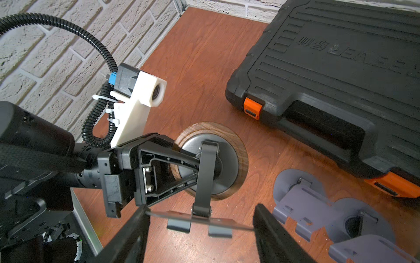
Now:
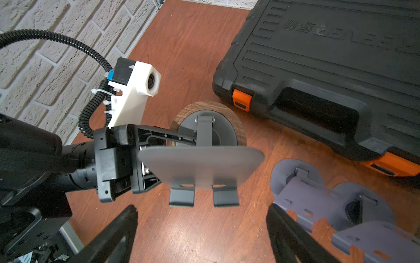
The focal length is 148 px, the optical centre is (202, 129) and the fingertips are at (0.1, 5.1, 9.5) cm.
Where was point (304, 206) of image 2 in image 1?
[304, 215]
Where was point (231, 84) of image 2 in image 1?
[244, 92]
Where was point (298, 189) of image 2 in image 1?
[299, 198]
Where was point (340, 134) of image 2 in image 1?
[345, 149]
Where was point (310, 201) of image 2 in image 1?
[310, 211]
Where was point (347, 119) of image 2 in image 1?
[353, 136]
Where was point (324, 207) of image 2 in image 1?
[324, 218]
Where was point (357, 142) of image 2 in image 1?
[361, 159]
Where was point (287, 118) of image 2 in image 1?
[295, 130]
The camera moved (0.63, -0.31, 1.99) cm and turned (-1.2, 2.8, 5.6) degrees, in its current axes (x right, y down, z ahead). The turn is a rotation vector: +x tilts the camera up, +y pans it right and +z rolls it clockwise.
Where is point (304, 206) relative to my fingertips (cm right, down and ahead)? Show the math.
In image 1: (304, 215)
Lens distortion: small
Corrected for the turn = (304, 215) rotated by (1.2, -2.8, -5.6) degrees = (300, 199)
Parallax in y = 199 - 206 = -7 px, too small to triangulate
Depth: about 21.3 cm
Right of the camera: about 14.8 cm
Down from the camera: about 10.5 cm
From the fingertips = (right, down, depth) - fingertips = (14.8, 10.5, 21.3) - (0.1, 5.1, 9.5) = (14.7, 5.4, 11.8) cm
Between the fingers? no
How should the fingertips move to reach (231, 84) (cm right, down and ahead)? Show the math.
In image 1: (244, 92)
Lens distortion: small
Corrected for the turn = (244, 92) rotated by (1.2, -2.8, -5.6) degrees = (233, 86)
Parallax in x = 233 - 231 = 2 px, too small to triangulate
Depth: about 27.0 cm
Right of the camera: about 5.3 cm
Down from the camera: about -7.6 cm
From the fingertips = (right, down, depth) - fingertips = (5.3, -7.6, 27.0) - (0.1, 5.1, 9.5) = (5.2, -12.7, 17.5) cm
Between the fingers? no
